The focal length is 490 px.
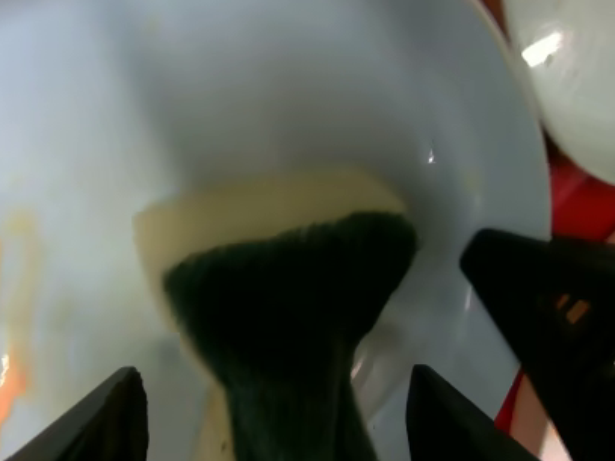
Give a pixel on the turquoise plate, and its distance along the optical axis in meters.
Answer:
[95,97], 0.094 meters

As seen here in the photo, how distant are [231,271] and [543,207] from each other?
3.14 inches

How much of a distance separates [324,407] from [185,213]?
0.164 feet

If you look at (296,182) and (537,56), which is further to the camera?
(537,56)

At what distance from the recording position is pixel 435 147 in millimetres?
127

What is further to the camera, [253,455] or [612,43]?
[612,43]

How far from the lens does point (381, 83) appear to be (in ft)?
0.388

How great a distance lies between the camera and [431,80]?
118 mm

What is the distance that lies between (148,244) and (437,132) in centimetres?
7.6

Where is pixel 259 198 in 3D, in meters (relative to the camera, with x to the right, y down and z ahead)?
(-0.011, -0.007, 0.112)

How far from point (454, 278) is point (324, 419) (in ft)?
0.206

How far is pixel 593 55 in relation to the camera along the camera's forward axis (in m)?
0.148

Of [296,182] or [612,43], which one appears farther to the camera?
[612,43]

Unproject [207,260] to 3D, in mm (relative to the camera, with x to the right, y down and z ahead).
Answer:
(-22, 7, 109)

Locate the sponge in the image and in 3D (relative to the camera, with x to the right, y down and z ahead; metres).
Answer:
(292,293), at (-0.003, 0.014, 0.108)

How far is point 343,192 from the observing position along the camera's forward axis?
4.77 inches

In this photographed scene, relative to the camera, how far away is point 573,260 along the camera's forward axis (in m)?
0.117

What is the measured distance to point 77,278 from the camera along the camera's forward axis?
0.342ft

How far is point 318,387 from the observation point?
0.332ft
